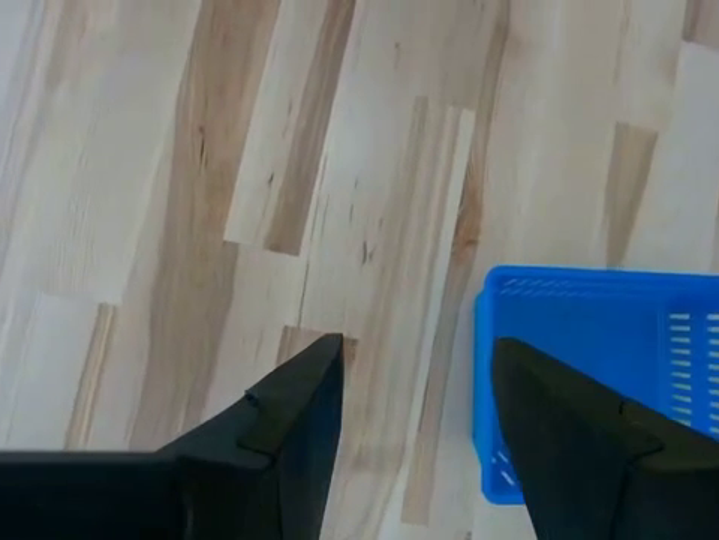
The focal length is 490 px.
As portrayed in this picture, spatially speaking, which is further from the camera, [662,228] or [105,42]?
[662,228]

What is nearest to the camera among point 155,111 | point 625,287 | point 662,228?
point 625,287

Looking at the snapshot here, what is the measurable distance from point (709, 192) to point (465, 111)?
178mm

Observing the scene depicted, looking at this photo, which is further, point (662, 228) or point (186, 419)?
point (662, 228)

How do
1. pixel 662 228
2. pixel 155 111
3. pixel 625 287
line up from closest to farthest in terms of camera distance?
pixel 625 287 < pixel 155 111 < pixel 662 228

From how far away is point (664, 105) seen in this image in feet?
1.045

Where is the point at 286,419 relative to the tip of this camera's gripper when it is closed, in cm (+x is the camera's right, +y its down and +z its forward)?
(-2.5, 0.0, -4.2)

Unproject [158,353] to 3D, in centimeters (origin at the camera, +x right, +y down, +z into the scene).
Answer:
(-11.2, 4.6, 27.3)

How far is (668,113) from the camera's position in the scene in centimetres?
31.8

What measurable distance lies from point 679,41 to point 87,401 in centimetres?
43.8

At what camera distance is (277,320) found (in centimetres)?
28.1

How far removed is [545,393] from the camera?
0.077 m

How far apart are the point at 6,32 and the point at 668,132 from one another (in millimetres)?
410

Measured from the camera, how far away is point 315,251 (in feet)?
0.941

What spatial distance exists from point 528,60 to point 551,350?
0.187 meters

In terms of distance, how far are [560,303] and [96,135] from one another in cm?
29.0

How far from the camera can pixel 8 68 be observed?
0.278 metres

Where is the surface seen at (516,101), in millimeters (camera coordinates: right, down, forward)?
(101, -108, 307)

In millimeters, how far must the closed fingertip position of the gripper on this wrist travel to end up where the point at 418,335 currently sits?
182

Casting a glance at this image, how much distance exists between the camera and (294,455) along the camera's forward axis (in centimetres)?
6.4

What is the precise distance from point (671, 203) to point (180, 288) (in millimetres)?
316

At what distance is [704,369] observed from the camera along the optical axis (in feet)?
0.889

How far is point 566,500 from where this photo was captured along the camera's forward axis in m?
0.072

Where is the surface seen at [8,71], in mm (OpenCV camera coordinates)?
(-195, -110, 278)

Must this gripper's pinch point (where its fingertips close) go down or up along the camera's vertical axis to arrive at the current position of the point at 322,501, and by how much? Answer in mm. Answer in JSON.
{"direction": "down", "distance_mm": 21}

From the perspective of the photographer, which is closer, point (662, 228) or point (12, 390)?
point (12, 390)

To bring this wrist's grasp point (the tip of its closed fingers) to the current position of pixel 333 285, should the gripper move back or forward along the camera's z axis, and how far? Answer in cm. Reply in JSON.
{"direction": "forward", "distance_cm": 17.7}
